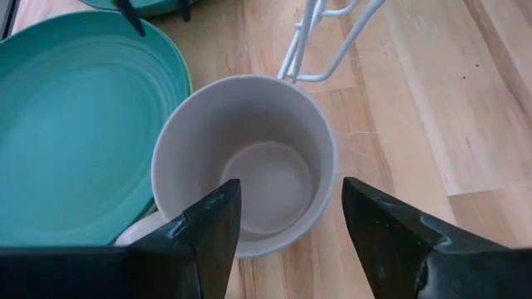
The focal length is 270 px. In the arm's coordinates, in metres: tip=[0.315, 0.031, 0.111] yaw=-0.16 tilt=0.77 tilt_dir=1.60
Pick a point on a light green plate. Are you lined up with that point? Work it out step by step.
Light green plate: at (95, 80)
Where the gripper would land if lowered straight down: (297, 210)
Error right in the picture ≈ -0.224 m
Error up in the picture ≈ 0.162 m
Picture right, in the arm's axes = (cos(yaw), sin(yaw)) = (cos(-0.16), sin(-0.16)) = (0.987, -0.159)
Picture up, in the arm's axes = (-sin(yaw), cos(yaw)) = (0.159, 0.987)
Move = error right · picture right + error up · picture up = -0.224 · (0.987, -0.159) + 0.162 · (0.159, 0.987) = (-0.195, 0.196) m
Target = tip + move = (0.315, 0.031) + (-0.195, 0.196) = (0.120, 0.227) m
Distance to move = √((-0.195)² + 0.196²) = 0.276 m
Lined up (within 0.02 m)? 0.276 ≥ 0.02, so no
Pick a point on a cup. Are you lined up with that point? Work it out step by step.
Cup: at (246, 132)
Where the gripper would land if lowered straight down: (297, 210)
Error right in the picture ≈ -0.041 m
Error up in the picture ≈ 0.071 m
Picture right, in the arm's axes = (cos(yaw), sin(yaw)) = (cos(-0.16), sin(-0.16)) = (0.987, -0.159)
Picture up, in the arm's axes = (-sin(yaw), cos(yaw)) = (0.159, 0.987)
Move = error right · picture right + error up · picture up = -0.041 · (0.987, -0.159) + 0.071 · (0.159, 0.987) = (-0.029, 0.077) m
Target = tip + move = (0.315, 0.031) + (-0.029, 0.077) = (0.286, 0.108) m
Distance to move = √((-0.029)² + 0.077²) = 0.082 m
Lined up (within 0.02 m)? 0.082 ≥ 0.02, so no
